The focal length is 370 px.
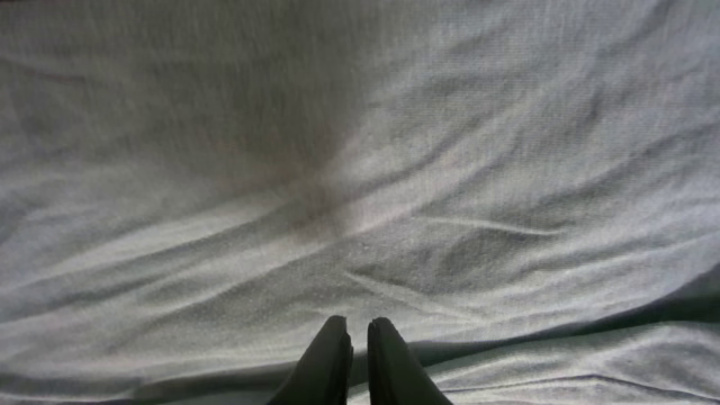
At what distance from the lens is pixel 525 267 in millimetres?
101

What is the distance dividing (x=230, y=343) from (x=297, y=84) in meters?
0.10

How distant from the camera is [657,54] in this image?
0.08m

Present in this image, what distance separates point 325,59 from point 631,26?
0.219 feet

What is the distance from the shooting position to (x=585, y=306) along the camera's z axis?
10.7cm

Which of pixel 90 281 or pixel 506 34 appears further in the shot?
pixel 90 281

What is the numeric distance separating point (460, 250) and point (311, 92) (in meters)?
0.06

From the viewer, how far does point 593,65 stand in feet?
0.27

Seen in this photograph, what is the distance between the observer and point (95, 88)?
0.10 metres

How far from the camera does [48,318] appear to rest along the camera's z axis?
141mm

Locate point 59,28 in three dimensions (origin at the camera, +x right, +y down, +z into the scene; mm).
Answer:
(-73, -42, 89)

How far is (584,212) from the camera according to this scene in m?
0.09

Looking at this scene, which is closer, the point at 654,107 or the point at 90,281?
the point at 654,107

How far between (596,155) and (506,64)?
0.102 ft

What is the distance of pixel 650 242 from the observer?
0.10 metres

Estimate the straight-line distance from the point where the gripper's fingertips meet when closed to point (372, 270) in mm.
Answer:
23

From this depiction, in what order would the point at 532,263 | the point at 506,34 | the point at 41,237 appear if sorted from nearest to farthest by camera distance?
the point at 506,34 → the point at 532,263 → the point at 41,237

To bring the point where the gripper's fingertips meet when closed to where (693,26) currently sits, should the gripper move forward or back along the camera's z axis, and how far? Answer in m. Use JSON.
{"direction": "back", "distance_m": 0.020}

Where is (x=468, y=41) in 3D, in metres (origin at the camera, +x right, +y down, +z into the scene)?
(0.025, -0.036, 0.082)

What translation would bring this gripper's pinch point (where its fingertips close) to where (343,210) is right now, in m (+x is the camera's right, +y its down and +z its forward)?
(-0.004, -0.032, 0.011)

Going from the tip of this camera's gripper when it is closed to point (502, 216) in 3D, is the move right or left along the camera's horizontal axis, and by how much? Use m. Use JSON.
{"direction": "right", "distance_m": 0.039}

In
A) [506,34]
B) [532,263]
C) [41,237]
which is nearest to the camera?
[506,34]

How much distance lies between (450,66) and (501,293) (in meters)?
0.07

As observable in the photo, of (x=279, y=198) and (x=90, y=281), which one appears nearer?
(x=279, y=198)

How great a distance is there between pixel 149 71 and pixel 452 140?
0.08 meters

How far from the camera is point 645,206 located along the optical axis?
89 millimetres

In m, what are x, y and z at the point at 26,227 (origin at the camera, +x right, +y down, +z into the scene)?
(-0.109, 0.009, 0.119)
